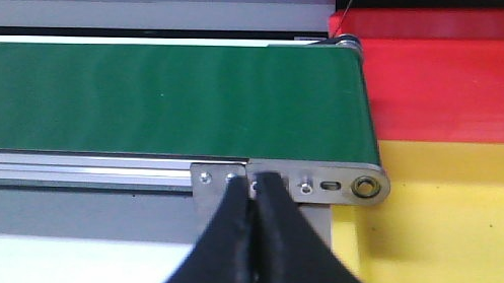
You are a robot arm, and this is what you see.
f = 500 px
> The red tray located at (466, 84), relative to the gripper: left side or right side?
Right.
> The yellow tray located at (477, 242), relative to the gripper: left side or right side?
Right.
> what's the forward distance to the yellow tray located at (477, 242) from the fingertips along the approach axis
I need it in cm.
16.3 centimetres.
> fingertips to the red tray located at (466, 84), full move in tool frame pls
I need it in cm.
Right: 20.2 centimetres, then down: 10.4 centimetres, then forward: 35.3 centimetres.
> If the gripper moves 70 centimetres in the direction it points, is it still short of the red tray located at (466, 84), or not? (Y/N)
N.
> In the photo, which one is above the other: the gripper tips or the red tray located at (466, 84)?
The red tray located at (466, 84).
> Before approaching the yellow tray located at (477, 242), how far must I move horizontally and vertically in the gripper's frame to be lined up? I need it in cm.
Right: 13.8 centimetres, then down: 13.7 centimetres.
